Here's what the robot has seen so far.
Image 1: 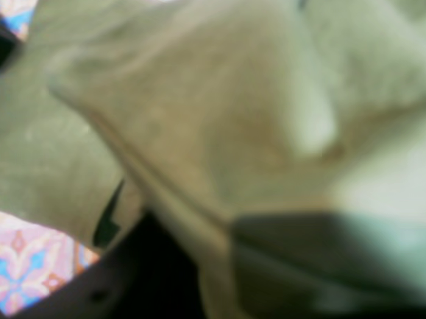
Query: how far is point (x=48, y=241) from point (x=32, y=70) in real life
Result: 0.121 metres
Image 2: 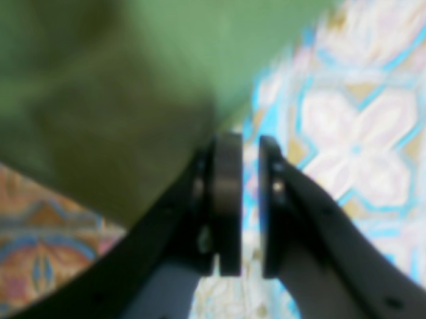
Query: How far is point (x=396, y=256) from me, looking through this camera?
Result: 0.184 metres
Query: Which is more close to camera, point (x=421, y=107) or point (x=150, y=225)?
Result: Point (x=150, y=225)
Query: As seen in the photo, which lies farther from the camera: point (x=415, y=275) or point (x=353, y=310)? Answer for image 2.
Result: Point (x=415, y=275)
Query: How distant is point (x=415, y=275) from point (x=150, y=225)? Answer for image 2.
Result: 0.178 metres
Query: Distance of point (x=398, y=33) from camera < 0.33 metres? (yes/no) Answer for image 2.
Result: Yes
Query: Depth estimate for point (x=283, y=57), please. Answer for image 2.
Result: 0.196 metres
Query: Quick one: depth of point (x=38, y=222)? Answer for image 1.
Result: 0.243 metres
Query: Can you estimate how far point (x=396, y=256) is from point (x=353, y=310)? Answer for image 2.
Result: 0.156 metres
